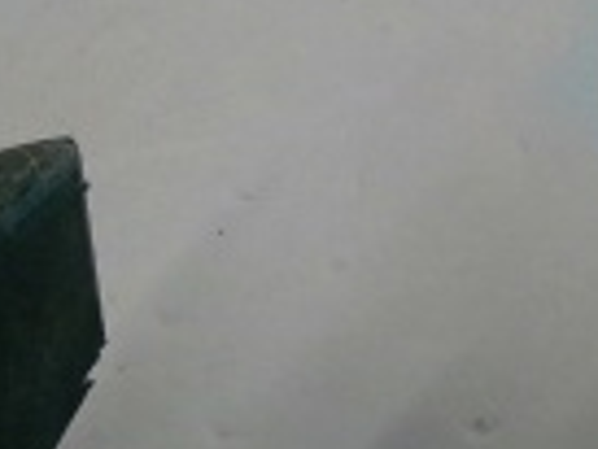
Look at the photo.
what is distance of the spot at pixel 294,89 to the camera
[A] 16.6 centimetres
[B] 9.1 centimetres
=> A
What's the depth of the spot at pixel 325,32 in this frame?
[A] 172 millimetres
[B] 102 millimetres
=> A
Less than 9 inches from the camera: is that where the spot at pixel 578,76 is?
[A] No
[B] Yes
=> B
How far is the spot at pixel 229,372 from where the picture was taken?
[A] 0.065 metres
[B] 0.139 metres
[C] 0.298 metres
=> B
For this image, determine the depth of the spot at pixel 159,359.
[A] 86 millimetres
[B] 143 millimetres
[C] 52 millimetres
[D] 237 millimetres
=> B
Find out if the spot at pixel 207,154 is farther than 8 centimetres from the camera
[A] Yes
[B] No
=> A
